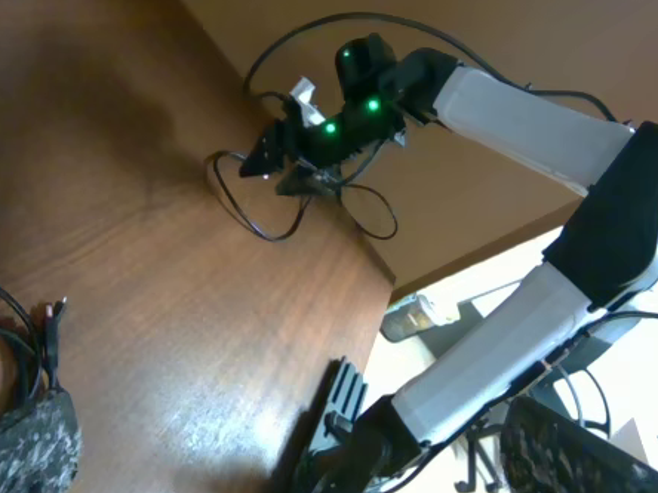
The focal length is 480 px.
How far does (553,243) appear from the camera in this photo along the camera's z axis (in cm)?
40.0

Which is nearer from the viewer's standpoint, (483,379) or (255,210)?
(483,379)

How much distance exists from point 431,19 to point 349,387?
596mm

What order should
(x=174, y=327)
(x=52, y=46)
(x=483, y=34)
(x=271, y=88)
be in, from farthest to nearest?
(x=271, y=88) → (x=483, y=34) → (x=52, y=46) → (x=174, y=327)

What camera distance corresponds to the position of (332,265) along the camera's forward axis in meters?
0.843

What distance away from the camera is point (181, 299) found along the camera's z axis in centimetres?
54.0

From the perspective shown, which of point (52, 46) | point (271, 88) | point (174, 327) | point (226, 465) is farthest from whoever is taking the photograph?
point (271, 88)

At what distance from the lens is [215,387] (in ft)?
1.698

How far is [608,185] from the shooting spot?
380 mm

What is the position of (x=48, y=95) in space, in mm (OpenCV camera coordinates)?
(-324, -174, 532)

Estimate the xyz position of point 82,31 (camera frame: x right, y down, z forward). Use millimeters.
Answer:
(-337, -293, 634)

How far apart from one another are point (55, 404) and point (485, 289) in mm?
2806

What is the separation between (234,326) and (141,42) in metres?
0.474

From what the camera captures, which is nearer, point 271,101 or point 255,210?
point 255,210

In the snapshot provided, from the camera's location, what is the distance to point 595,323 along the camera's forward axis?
1.297ft

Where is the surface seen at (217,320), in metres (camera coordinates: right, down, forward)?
(-0.135, 0.089, 0.568)

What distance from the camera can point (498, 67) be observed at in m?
0.793

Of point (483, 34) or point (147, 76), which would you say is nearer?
point (147, 76)

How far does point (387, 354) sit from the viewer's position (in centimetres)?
258.2

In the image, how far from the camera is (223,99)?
32.89 inches

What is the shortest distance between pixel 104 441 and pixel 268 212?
0.444 m

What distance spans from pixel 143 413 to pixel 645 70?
2.679 feet

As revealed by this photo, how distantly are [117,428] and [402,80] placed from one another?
1.428ft
